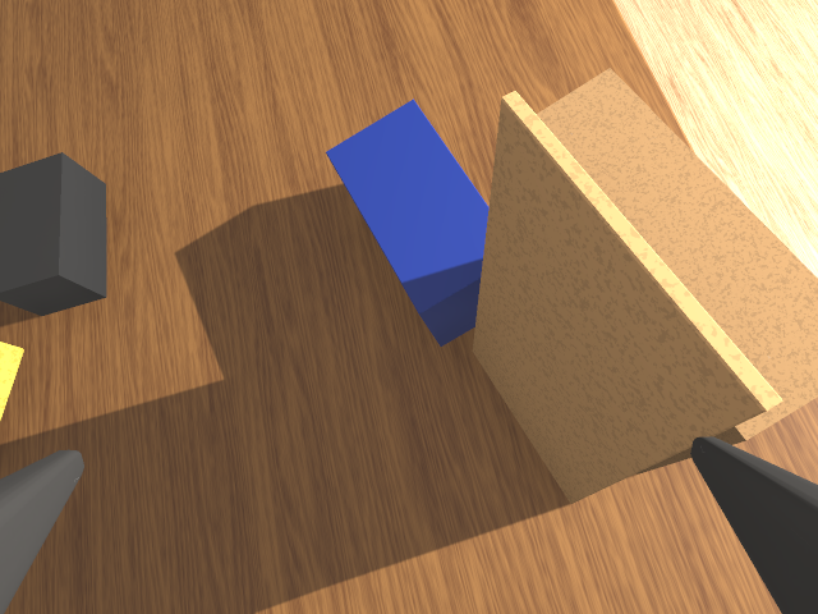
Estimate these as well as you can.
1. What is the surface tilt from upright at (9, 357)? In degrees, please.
0°.
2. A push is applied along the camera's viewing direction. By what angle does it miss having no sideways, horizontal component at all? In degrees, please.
23°.
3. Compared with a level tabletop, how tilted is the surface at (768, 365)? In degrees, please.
0°.
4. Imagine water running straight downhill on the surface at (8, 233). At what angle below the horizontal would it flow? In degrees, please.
0°.
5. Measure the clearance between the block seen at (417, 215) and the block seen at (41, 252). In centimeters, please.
18.7 cm.
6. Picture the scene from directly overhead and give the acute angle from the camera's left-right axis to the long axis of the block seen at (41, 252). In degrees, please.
79°.
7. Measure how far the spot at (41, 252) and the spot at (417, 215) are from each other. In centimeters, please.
25.1 cm.
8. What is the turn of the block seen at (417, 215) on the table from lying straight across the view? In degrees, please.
62°.
